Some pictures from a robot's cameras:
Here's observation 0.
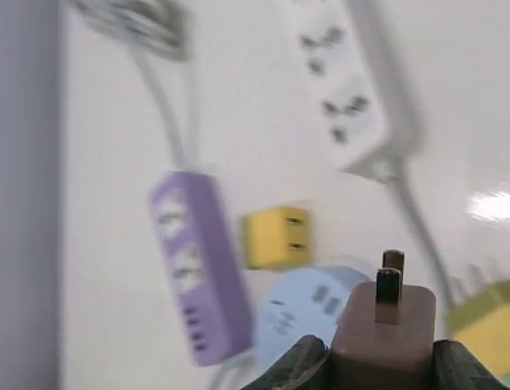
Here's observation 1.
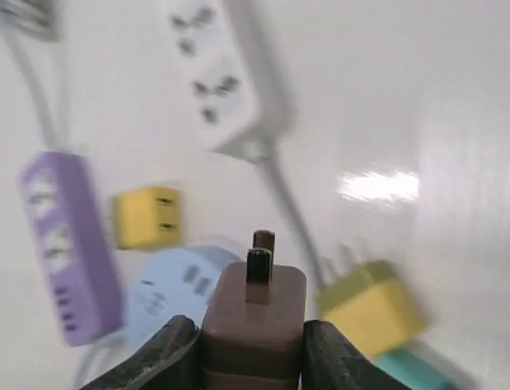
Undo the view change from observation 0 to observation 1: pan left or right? left
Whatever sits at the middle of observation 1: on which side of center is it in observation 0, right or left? right
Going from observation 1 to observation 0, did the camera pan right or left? left
